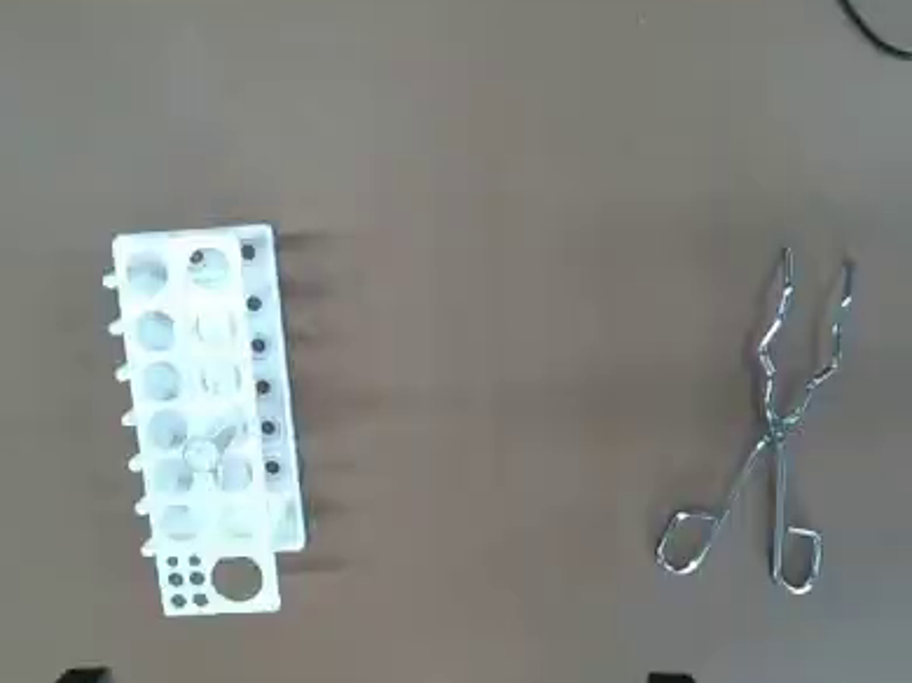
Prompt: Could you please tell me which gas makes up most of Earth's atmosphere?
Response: Nitrogen

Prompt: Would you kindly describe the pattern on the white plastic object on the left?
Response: It has rows of round holes running along its length.

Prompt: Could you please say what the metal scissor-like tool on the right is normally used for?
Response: Gripping and lifting hot labware

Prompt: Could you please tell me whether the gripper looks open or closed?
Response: The gripper appears to be open, with its dark tips set well apart at the bottom edge.

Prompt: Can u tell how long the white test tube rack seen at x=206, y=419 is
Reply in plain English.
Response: My estimate is 22.5 cm.

